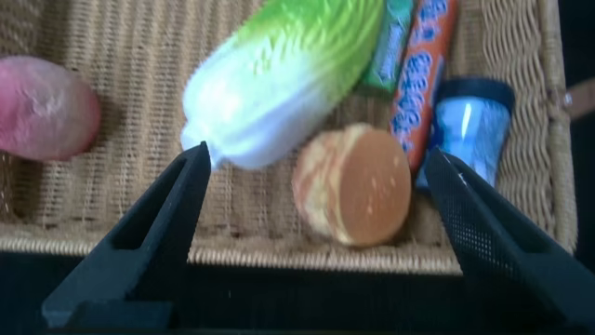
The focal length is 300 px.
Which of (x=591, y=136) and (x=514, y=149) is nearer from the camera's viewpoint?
(x=514, y=149)

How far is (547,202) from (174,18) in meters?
0.314

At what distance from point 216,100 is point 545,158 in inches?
8.11

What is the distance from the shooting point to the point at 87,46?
0.263 meters

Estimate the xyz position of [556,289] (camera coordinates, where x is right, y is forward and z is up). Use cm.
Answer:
(5.8, 6.6, -2.6)

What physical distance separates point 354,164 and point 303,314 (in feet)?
0.427

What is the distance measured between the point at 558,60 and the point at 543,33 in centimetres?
2.1

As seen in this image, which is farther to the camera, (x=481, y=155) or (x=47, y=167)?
(x=47, y=167)

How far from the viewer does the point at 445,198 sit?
11.0cm

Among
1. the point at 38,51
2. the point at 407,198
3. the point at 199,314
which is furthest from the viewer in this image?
the point at 38,51

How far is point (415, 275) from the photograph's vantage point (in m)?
0.231

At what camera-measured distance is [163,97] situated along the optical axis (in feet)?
0.836

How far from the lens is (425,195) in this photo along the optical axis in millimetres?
234

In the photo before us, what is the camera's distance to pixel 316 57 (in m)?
0.179

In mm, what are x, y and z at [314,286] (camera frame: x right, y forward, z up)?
(15, 232, -89)

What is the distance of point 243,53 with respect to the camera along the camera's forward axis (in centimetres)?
17.7

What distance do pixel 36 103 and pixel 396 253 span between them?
244 mm

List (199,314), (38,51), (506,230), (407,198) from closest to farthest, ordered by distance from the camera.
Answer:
1. (506,230)
2. (407,198)
3. (199,314)
4. (38,51)

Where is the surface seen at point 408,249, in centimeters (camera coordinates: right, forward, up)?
(6.7, 17.7, -4.6)

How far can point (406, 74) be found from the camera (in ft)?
0.740

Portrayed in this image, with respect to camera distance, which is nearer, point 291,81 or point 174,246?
point 174,246

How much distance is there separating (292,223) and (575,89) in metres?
0.199

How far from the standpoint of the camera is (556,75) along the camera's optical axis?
185 mm
